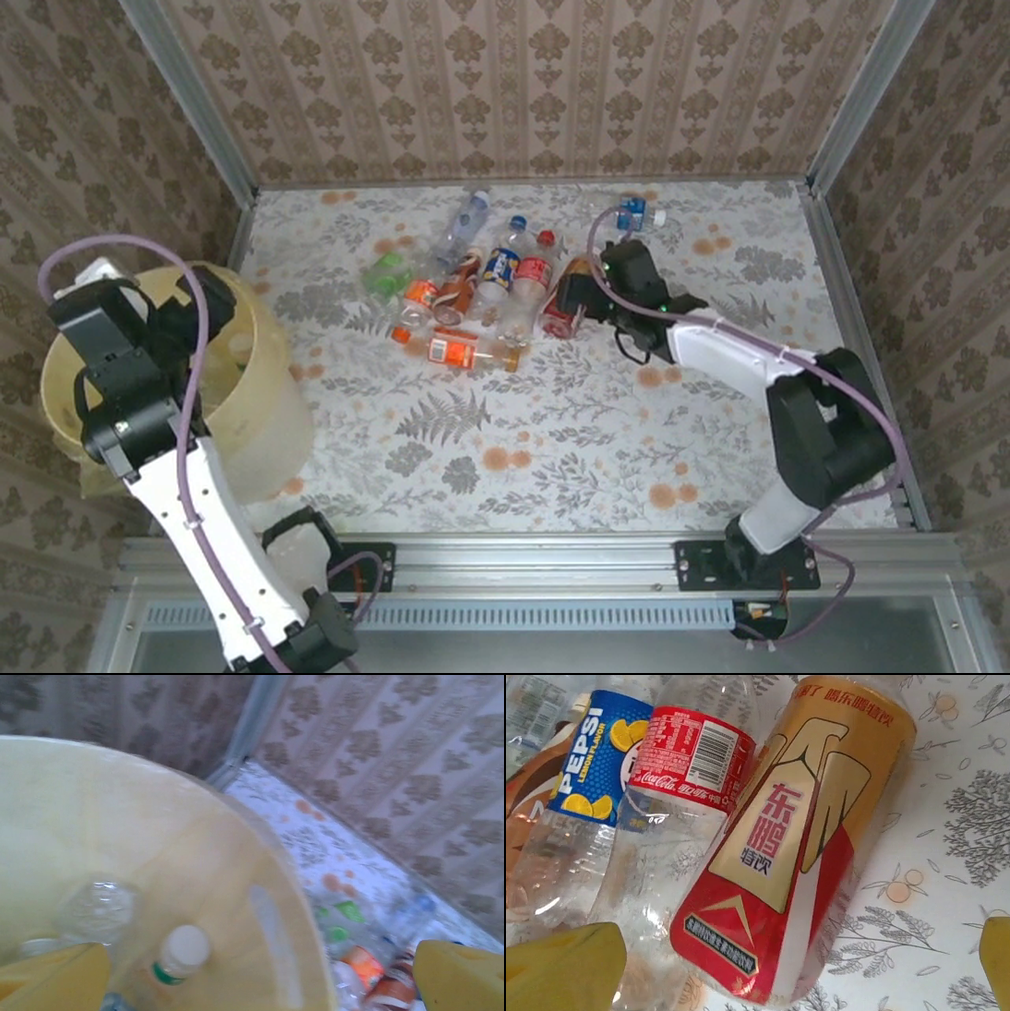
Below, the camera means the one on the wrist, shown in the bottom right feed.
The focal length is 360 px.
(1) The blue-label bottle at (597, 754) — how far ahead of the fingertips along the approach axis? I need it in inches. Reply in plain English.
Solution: Something like 5.1 inches.
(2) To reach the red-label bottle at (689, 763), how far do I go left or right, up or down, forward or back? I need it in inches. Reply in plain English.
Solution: That's 2.2 inches to the left, 0.5 inches up and 4.1 inches forward.
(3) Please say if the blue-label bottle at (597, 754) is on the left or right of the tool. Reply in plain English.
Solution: Left!
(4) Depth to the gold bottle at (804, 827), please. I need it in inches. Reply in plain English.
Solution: 5.6 inches from the camera.
